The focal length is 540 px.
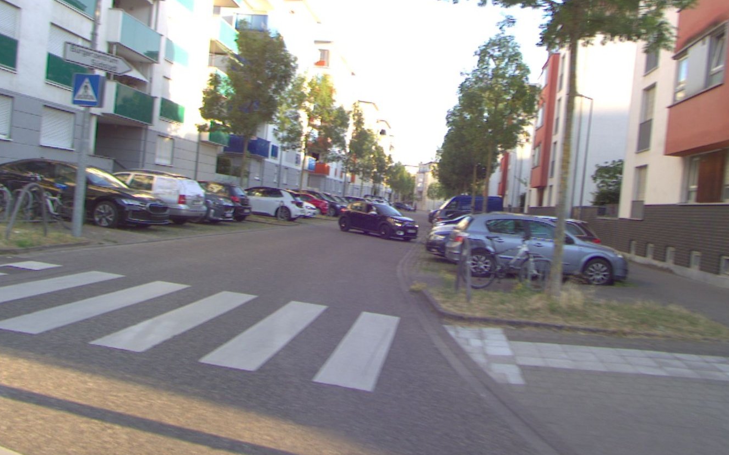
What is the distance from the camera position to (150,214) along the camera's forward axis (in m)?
13.6

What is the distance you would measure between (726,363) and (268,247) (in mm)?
10632

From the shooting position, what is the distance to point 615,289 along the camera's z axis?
11.4 m

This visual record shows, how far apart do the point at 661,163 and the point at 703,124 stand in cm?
395

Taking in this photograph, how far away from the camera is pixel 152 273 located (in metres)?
8.47

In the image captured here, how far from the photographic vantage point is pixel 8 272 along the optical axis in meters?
7.27

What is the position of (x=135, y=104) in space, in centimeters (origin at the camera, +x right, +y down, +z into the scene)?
(-994, -512, 2363)

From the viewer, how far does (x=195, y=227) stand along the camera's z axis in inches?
682

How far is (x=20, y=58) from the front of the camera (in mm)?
17847

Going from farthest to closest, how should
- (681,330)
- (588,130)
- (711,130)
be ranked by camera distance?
(588,130)
(711,130)
(681,330)

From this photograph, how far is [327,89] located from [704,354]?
1155 inches

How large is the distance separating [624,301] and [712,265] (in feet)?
18.9

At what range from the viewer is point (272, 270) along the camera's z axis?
1032 cm

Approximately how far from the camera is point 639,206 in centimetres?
1919

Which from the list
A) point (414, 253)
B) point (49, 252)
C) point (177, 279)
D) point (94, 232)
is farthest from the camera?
point (414, 253)

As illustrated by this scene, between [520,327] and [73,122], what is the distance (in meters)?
19.6

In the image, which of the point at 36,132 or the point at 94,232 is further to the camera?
the point at 36,132

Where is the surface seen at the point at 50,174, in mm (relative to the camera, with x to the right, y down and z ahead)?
(-7897, -1297, 13821)

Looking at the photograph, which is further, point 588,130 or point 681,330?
point 588,130

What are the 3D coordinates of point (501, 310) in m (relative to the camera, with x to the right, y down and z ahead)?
(1.94, 1.13, 7.70)

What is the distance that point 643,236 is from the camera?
60.9 ft

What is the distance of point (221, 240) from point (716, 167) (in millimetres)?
13105

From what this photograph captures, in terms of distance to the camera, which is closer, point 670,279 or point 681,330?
point 681,330
